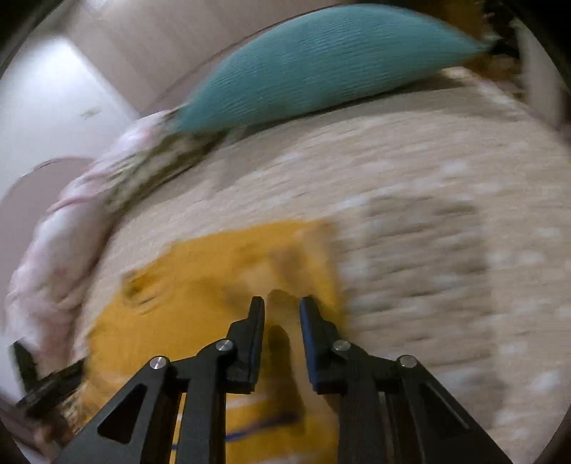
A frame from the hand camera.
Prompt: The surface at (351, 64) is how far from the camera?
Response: About 168 mm.

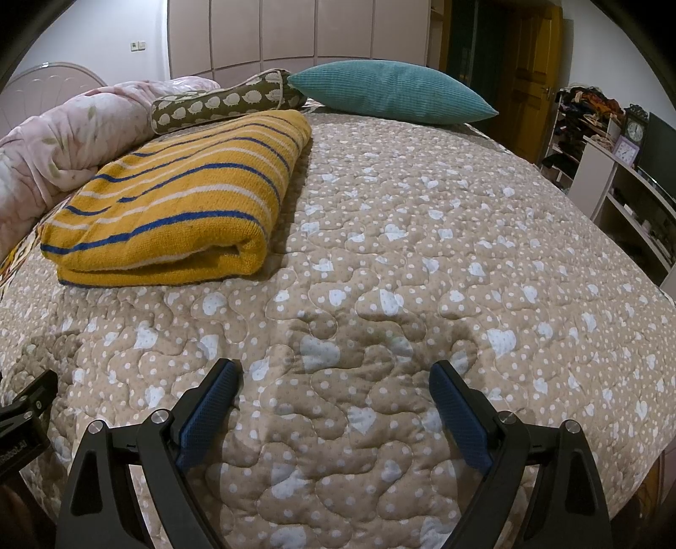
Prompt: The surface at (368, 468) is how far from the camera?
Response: About 88 mm.

